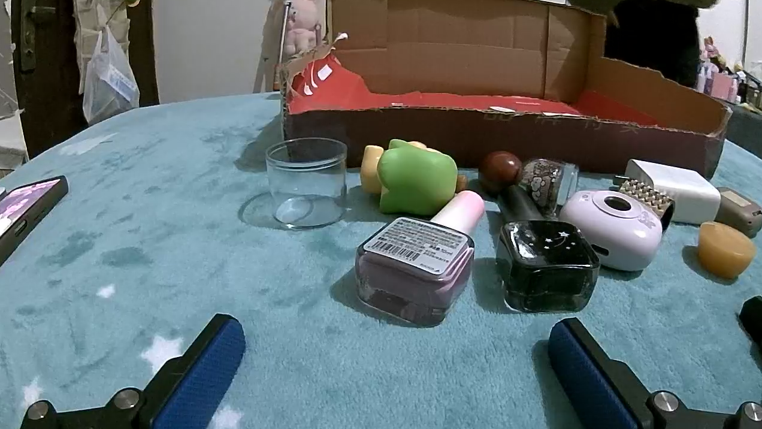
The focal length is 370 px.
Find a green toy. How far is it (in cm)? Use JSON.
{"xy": [416, 181], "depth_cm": 16.6}
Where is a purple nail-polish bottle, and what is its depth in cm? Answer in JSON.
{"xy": [416, 274], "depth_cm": 11.3}
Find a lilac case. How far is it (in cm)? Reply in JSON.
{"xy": [614, 226], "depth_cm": 13.5}
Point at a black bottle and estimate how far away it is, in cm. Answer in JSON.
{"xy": [548, 268], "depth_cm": 11.5}
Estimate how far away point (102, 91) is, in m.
0.831
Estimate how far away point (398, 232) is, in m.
0.132
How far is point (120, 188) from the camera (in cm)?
20.8
